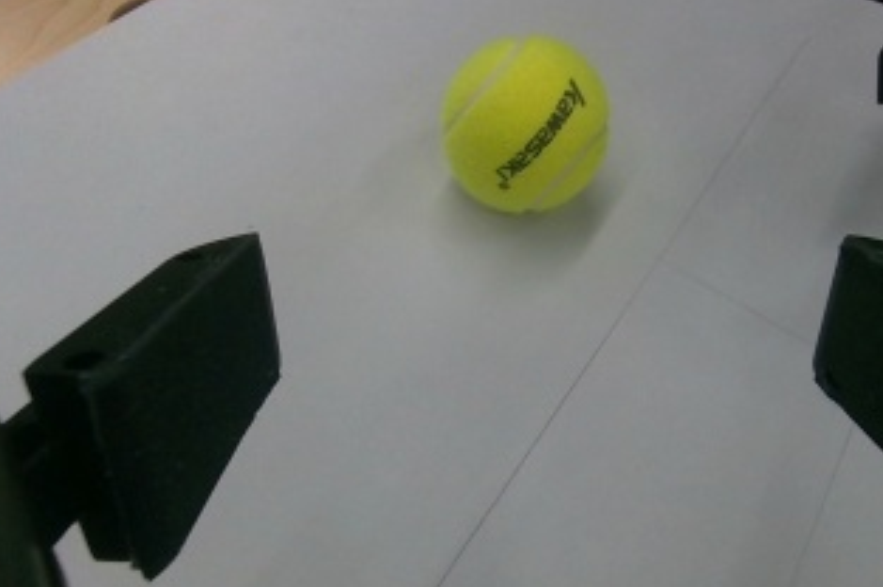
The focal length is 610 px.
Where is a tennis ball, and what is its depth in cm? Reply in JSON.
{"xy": [526, 97], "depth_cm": 21.1}
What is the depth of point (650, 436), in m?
0.214
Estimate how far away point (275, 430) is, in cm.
20.6
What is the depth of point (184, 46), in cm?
31.0
